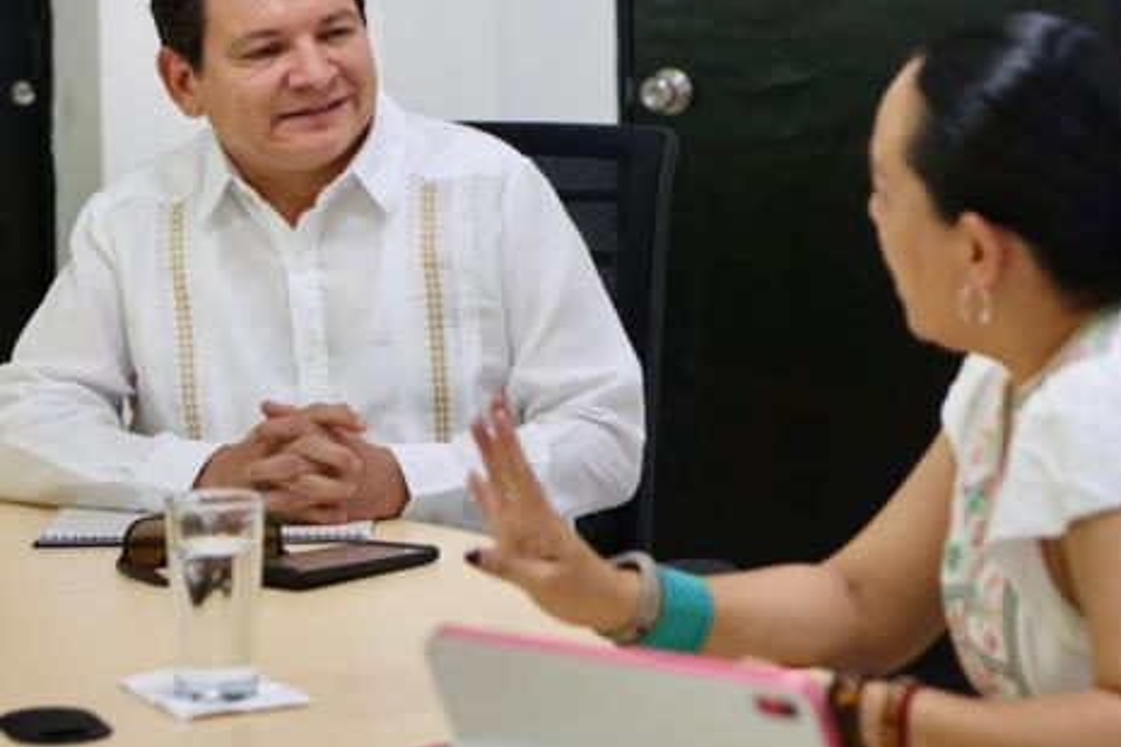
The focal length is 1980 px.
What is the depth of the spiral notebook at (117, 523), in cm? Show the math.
Opposite edges: (42, 528), (373, 528)
Physical size ≈ 32.9 cm
Apparent size = 373 − 42 = 331 px
Distance from the camera = focal length × physical size ÷ apparent size = 1980 × 32.9 ÷ 331 = 196.8 cm
